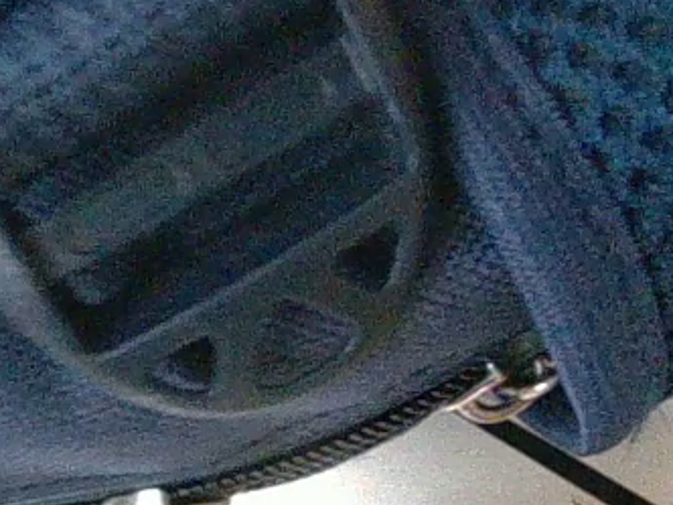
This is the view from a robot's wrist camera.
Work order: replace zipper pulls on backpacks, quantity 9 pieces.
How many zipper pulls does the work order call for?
9 pieces
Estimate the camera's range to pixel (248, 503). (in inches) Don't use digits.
Six inches.
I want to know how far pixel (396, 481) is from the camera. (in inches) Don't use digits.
Six inches.
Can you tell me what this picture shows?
It is a blurry close-up of dark blue fabric, probably part of a bag, with a dark plastic buckle, a strap loop and a zipper with a metal pull, against a pale surface.
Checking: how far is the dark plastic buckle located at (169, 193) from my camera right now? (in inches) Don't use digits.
Two inches.
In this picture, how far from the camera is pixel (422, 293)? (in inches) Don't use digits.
Three inches.
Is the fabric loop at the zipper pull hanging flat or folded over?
Folded over
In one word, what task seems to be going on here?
Unclear
